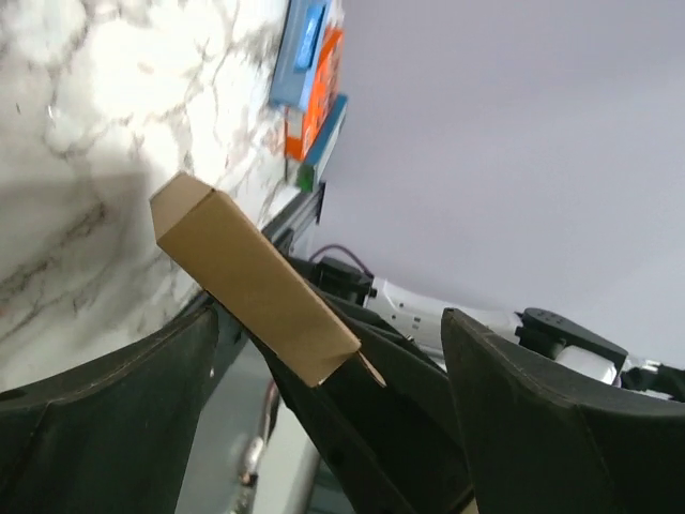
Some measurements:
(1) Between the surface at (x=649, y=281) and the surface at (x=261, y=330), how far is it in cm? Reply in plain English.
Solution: The distance separating the surface at (x=261, y=330) and the surface at (x=649, y=281) is roughly 89.5 cm.
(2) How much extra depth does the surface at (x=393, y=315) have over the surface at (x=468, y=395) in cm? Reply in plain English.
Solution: The additional distance from the camera to the surface at (x=393, y=315), beyond the surface at (x=468, y=395), is 42.7 cm.
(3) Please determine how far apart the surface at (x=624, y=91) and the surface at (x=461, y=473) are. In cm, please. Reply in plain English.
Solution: The straight-line distance between the surface at (x=624, y=91) and the surface at (x=461, y=473) is 72.6 cm.
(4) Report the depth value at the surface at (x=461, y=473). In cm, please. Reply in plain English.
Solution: In camera coordinates, the surface at (x=461, y=473) has a depth of 17.7 cm.
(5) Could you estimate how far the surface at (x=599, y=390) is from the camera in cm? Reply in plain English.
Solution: The distance between the lens and the surface at (x=599, y=390) is 7.6 cm.
